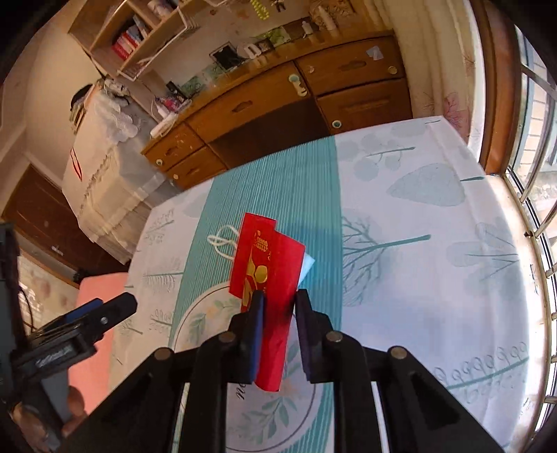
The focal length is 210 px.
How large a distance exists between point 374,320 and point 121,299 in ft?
0.655

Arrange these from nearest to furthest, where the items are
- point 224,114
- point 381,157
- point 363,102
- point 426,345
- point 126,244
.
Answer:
point 426,345 → point 381,157 → point 363,102 → point 224,114 → point 126,244

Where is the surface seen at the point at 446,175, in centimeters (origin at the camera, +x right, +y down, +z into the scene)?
(17.6, -6.8, 16.5)

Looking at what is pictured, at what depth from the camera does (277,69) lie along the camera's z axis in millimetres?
518

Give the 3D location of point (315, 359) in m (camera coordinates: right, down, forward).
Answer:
(0.013, 0.042, 0.065)

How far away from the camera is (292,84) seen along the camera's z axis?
1.843 ft

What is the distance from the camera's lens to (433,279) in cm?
13.7

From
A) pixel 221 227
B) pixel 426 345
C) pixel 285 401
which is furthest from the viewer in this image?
pixel 221 227

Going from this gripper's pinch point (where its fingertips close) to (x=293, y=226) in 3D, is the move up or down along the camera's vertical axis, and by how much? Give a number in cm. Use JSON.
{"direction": "up", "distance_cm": 5.1}

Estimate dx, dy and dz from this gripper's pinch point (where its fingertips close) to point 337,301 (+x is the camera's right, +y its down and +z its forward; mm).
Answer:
(48, 16, 42)

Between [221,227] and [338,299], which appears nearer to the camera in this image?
[338,299]

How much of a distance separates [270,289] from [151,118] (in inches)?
52.30

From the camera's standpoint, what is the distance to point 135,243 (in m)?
1.358

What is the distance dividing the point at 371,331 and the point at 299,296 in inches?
3.41

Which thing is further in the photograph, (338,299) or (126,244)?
(126,244)

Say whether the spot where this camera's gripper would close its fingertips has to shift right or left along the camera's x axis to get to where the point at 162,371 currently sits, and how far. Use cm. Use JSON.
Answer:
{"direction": "left", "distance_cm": 3.9}

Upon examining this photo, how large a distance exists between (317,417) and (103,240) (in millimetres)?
2210

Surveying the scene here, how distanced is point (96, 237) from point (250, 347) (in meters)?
2.251

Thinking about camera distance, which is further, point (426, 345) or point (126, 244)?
point (126, 244)

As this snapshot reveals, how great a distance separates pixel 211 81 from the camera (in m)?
0.957

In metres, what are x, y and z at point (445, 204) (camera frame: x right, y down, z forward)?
(0.159, -0.034, 0.156)

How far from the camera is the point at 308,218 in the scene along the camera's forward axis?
227mm

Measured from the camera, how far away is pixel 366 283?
0.545 feet

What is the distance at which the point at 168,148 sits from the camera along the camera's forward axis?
2.695 feet

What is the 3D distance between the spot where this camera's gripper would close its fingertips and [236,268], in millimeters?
70

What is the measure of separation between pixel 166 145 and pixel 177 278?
0.790m

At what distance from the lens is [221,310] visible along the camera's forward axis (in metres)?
0.226
